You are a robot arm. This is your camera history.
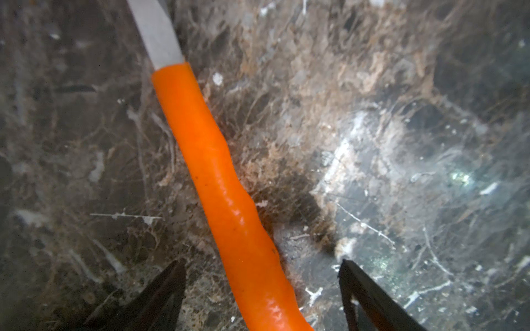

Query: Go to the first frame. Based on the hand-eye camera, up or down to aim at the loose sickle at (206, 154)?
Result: Up
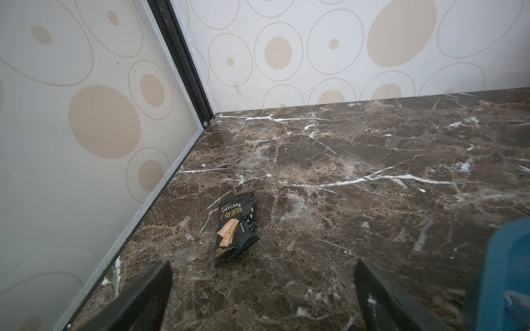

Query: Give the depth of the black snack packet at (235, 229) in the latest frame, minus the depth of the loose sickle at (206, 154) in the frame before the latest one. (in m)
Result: 0.128 m
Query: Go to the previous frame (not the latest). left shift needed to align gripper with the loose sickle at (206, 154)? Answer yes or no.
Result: Yes
